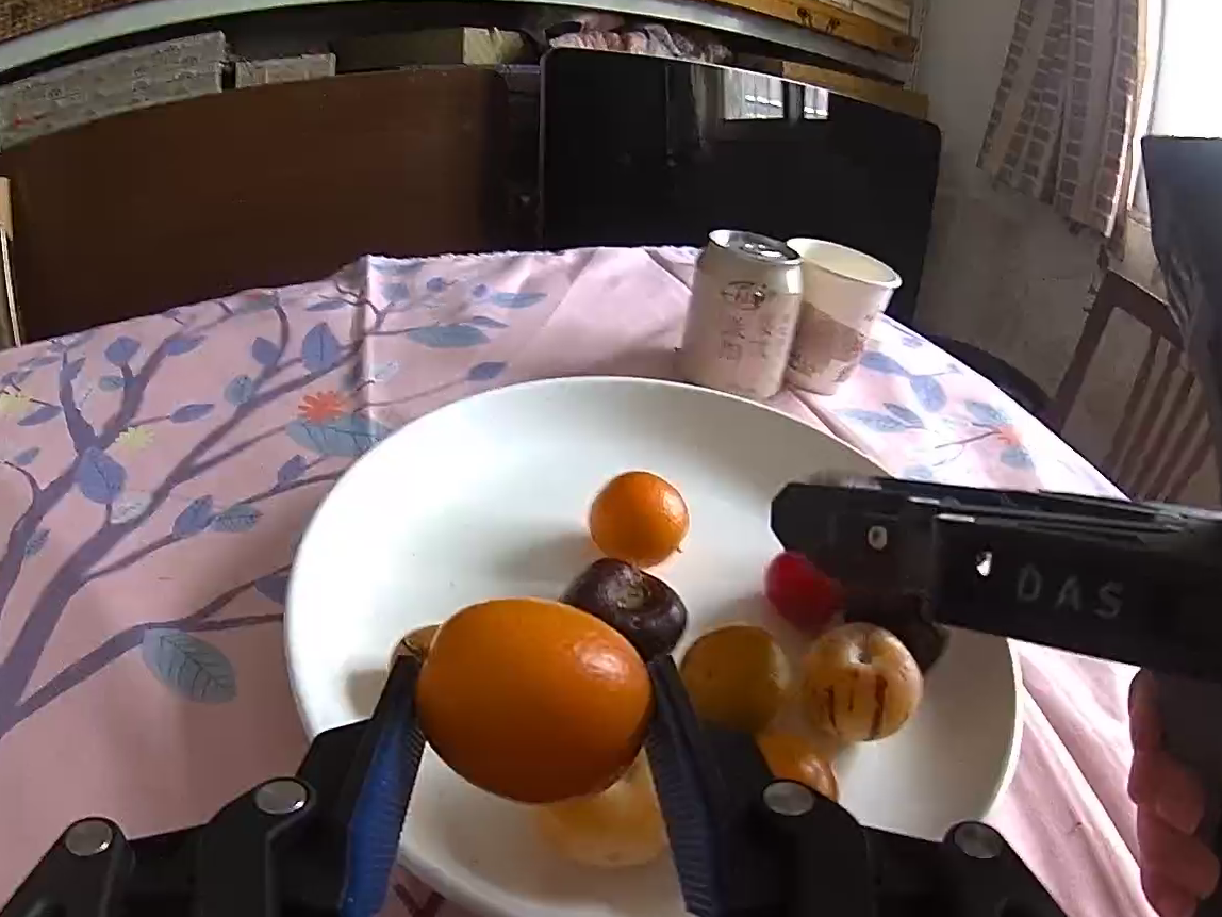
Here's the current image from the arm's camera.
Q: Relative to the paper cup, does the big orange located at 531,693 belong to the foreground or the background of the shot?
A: the foreground
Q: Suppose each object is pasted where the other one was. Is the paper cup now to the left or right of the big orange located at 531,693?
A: left
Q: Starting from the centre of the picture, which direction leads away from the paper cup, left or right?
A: left
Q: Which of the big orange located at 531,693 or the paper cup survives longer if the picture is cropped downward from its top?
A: the big orange
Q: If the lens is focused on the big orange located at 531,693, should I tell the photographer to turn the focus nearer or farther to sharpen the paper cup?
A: farther
